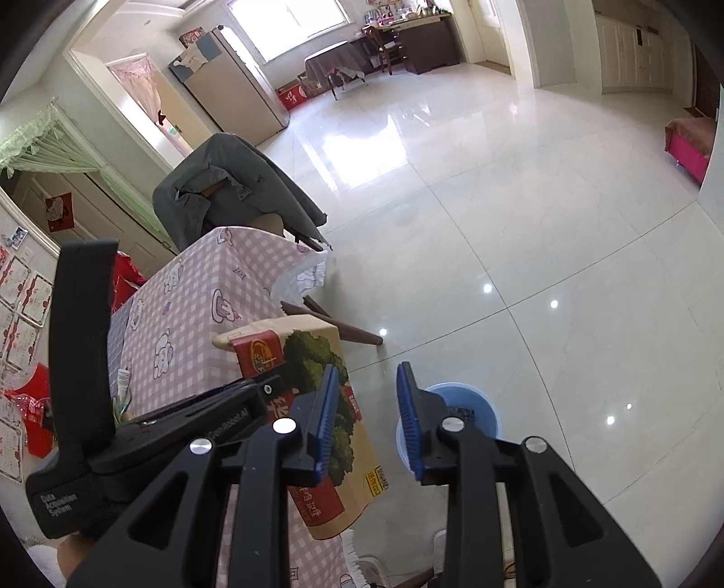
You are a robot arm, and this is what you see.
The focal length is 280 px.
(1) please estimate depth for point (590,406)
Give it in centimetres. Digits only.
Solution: 60.1
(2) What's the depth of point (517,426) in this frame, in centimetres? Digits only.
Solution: 68.4
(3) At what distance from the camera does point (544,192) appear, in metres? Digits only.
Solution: 1.031
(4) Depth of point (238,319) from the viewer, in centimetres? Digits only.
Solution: 36.1
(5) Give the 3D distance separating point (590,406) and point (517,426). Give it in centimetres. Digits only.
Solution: 25.6
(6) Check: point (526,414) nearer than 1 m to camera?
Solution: yep
